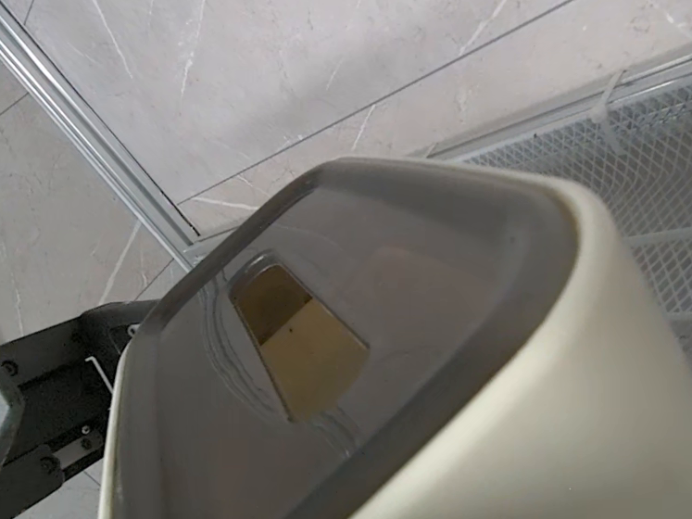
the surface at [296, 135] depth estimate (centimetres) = 57.7
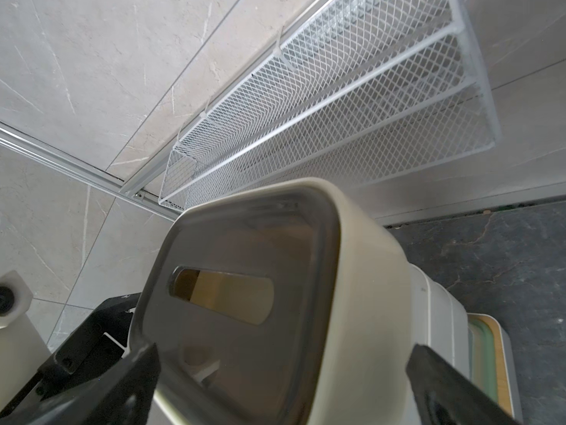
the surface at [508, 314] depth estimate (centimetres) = 38.0
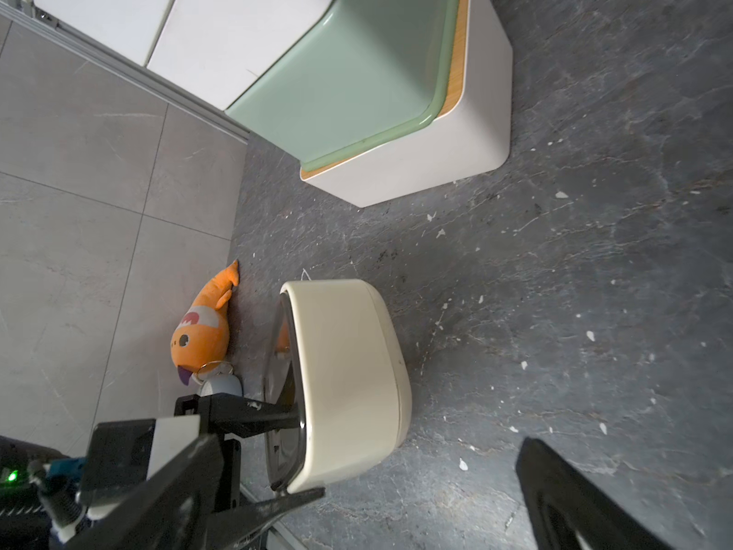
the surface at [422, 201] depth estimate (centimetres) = 34.5
